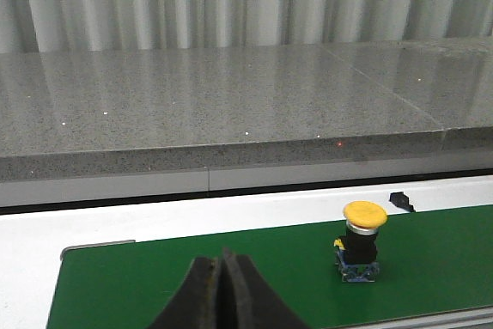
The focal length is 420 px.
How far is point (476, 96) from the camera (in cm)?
78.1
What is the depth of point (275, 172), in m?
0.67
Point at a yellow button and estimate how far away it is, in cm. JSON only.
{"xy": [364, 214], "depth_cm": 38.4}
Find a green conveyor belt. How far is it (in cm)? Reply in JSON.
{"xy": [113, 288], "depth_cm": 40.9}
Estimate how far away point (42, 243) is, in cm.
57.9
